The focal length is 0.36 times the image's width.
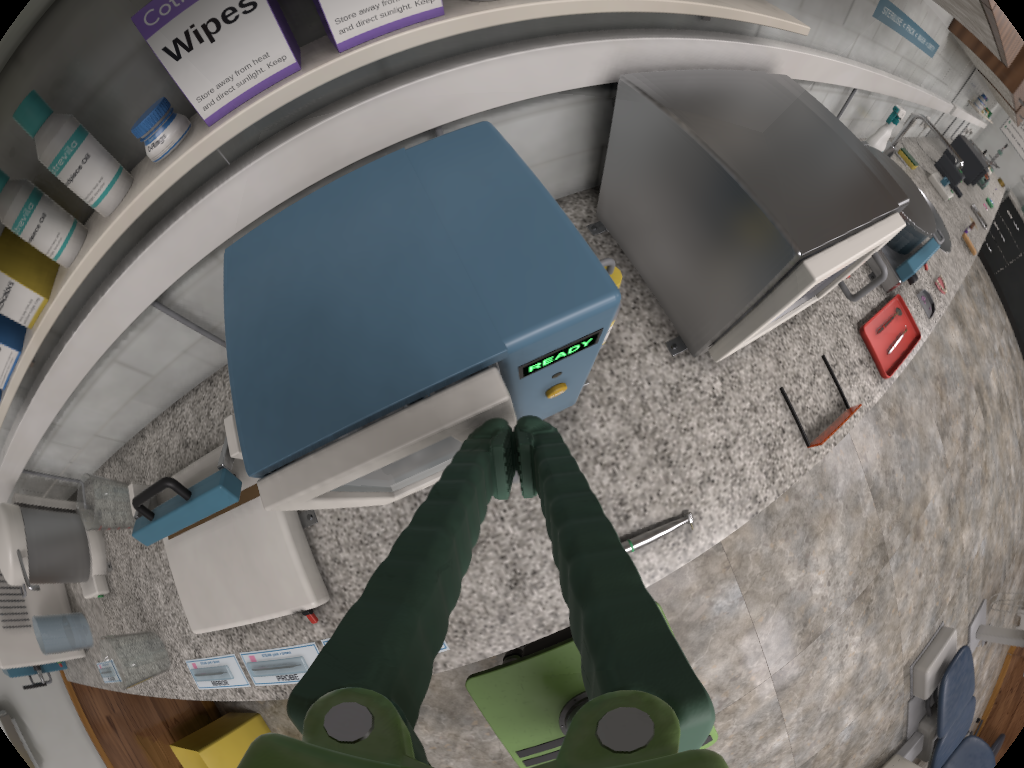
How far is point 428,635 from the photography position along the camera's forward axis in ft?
0.27

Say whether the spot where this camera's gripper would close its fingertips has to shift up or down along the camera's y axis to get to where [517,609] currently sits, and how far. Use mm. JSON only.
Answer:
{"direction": "down", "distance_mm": 259}

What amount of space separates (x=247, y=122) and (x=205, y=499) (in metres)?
0.45

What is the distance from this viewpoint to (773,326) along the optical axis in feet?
1.47

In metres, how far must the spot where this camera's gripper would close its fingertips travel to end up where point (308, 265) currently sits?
0.20

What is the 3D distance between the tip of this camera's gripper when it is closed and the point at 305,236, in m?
0.23

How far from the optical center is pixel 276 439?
0.21m

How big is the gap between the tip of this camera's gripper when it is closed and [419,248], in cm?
14.9

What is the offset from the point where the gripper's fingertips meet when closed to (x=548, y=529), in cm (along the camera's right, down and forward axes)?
(1.3, 1.8, -8.5)

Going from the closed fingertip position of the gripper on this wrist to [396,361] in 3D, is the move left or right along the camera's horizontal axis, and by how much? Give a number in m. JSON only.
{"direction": "left", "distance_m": 0.071}

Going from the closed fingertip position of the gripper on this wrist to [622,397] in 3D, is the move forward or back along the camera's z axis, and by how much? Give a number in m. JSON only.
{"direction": "forward", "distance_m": 0.274}

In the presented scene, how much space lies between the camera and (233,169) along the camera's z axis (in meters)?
0.27

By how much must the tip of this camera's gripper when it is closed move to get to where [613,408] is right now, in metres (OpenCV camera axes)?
(0.139, -0.008, 0.271)

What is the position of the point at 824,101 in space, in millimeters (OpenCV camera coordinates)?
(790, -714, 498)

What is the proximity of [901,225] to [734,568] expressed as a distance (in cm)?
136.5

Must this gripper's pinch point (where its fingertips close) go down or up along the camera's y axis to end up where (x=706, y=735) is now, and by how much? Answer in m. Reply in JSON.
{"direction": "down", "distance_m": 0.025}

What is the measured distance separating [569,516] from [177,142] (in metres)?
0.40

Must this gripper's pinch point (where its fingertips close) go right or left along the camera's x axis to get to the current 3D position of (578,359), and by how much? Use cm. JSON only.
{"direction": "right", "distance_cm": 5.2}

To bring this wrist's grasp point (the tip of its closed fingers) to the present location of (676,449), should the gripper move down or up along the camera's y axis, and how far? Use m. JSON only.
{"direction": "down", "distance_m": 0.050}

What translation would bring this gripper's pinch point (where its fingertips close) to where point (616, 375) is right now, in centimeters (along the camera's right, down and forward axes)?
(14.6, -5.4, 28.3)
